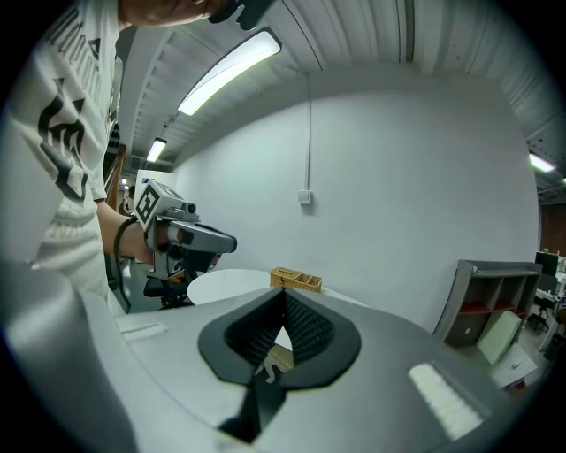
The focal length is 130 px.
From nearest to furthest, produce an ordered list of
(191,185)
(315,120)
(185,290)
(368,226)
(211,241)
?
(211,241)
(368,226)
(315,120)
(185,290)
(191,185)

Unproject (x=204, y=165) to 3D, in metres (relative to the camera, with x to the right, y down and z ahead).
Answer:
(-1.209, -0.886, 1.773)

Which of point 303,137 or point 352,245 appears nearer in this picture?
point 352,245

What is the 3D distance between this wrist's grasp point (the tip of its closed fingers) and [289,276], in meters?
0.747

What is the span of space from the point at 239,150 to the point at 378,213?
146.9cm

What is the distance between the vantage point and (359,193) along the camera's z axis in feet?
2.536

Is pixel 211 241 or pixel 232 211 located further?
pixel 232 211

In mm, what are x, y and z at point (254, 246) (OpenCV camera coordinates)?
(-276, 207, 1209)

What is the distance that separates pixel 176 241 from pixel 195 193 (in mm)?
2160

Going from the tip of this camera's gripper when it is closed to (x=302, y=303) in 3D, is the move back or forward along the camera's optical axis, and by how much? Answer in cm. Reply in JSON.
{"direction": "back", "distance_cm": 1.9}

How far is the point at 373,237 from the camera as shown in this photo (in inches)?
28.71

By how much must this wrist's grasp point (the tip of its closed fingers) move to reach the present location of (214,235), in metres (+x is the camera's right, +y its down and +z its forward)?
(-0.102, -0.034, 0.089)

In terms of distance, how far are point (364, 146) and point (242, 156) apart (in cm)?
116.2

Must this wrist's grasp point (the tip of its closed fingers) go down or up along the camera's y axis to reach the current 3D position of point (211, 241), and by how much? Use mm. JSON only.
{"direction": "up", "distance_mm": 25}

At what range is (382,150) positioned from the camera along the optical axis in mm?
686

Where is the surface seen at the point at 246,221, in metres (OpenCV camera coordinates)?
(-0.365, -0.023, 1.264)

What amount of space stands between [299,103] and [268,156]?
59.0cm

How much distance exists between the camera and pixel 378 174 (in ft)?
2.324

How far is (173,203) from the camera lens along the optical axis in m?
0.208

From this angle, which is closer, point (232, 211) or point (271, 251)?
point (271, 251)

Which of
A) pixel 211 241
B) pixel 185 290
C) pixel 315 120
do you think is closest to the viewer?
pixel 211 241

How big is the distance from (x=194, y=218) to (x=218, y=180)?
153.1 cm

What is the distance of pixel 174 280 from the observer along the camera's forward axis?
1.155 meters

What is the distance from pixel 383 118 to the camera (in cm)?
65.6

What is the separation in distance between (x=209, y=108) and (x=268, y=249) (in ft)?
6.956

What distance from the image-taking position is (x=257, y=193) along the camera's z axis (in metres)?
1.194

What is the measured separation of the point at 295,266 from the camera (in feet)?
3.246
